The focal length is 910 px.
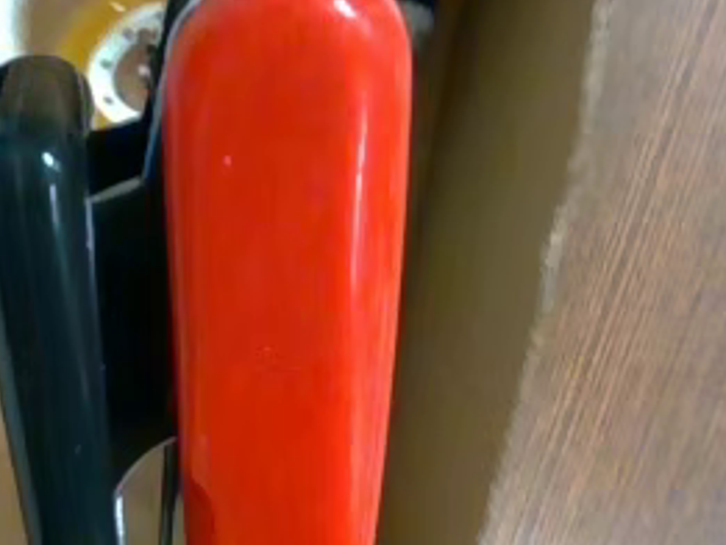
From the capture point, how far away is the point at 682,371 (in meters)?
0.296

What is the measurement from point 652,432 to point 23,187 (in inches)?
10.79

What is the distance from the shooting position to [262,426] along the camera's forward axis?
0.065 m

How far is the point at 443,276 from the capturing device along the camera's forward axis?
0.815ft

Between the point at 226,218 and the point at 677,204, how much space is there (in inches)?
9.80

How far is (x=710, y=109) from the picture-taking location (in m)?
0.281

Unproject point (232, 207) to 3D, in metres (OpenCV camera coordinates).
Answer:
(-0.008, -0.004, 0.057)

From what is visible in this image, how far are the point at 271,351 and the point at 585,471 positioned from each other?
0.834ft

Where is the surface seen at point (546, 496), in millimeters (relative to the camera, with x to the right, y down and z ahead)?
(56, 71, 298)

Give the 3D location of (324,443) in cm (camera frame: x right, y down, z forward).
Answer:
(-0.3, 1.2, 6.6)

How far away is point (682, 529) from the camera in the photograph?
30.8 cm

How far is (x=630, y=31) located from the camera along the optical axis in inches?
10.72

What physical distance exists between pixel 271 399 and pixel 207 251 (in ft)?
0.040

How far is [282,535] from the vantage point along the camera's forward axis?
69 mm

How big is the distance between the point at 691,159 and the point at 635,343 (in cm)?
5.7

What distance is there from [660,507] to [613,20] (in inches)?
5.98

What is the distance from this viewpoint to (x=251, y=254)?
5.9cm

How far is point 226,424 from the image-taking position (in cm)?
6.4
